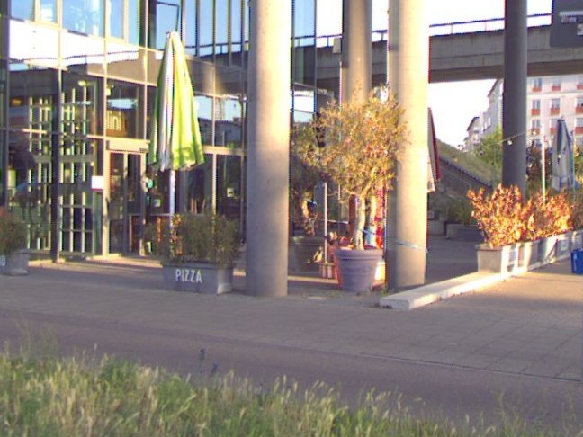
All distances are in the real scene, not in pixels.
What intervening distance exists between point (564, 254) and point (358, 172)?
21.7ft

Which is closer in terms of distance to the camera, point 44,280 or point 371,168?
point 371,168

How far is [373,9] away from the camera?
17.4 meters

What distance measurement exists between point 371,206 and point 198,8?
32.0 feet

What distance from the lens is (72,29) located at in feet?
58.9

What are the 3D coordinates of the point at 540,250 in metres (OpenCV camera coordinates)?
(4.38, 0.53, 15.94)

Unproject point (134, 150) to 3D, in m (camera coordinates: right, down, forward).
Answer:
(-3.49, -1.45, 19.63)

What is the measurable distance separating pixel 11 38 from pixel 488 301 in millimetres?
10218

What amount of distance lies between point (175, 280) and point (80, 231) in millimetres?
16841

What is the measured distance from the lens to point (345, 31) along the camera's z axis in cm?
1741

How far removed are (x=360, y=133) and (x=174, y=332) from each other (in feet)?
15.5

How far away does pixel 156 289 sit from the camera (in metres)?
12.4

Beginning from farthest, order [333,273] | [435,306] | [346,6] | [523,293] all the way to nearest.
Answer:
[346,6] → [333,273] → [523,293] → [435,306]

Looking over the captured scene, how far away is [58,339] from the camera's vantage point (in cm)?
856

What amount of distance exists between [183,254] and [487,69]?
23918 millimetres

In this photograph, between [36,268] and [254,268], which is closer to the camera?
[254,268]

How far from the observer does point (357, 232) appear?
13050 millimetres

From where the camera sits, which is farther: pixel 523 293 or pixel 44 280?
pixel 44 280

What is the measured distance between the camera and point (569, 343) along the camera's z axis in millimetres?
8904

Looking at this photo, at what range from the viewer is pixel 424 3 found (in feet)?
42.6

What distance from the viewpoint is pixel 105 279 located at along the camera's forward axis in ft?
45.5

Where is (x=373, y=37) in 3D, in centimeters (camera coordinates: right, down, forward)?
(159, -342, 1745)

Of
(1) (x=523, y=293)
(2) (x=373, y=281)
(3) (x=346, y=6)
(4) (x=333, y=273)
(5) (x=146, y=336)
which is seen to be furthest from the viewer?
(3) (x=346, y=6)
